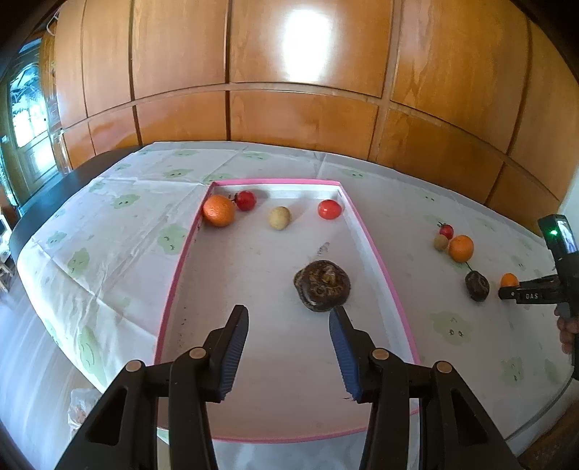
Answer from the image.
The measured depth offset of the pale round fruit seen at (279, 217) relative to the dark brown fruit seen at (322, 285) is 71 millimeters.
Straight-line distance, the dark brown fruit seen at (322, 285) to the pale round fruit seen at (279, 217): 105 millimeters.
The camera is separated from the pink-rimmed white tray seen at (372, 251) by 211 millimeters.
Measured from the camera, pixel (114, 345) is 144 millimeters away.
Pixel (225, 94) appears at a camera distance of 445 millimeters.
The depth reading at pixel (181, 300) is 185 millimeters.
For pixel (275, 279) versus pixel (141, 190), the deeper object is pixel (141, 190).
